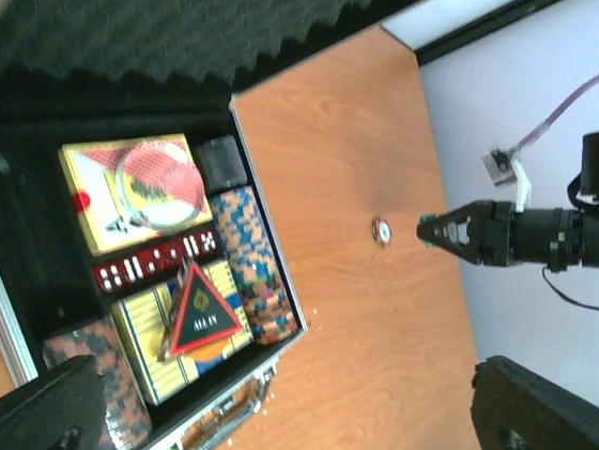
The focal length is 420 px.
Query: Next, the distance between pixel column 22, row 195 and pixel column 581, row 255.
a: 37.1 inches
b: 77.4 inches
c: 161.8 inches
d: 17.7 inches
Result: d: 17.7 inches
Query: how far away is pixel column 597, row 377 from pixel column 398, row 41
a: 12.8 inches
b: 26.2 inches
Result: b: 26.2 inches
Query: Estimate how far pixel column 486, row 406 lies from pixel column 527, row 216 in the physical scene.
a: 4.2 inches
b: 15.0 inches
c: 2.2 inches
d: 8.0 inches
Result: b: 15.0 inches
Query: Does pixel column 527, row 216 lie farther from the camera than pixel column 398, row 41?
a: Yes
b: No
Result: b: No
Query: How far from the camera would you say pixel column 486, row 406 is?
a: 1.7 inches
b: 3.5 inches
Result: b: 3.5 inches
